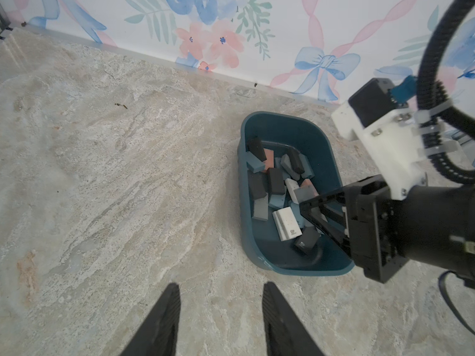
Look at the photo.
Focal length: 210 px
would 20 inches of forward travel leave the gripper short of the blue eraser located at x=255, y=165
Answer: No
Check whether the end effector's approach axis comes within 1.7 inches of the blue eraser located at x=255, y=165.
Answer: No
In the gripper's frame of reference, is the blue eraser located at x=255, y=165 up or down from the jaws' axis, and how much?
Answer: 2.6 inches down
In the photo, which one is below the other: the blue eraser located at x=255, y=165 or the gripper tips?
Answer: The gripper tips
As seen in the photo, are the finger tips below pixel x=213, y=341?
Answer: No
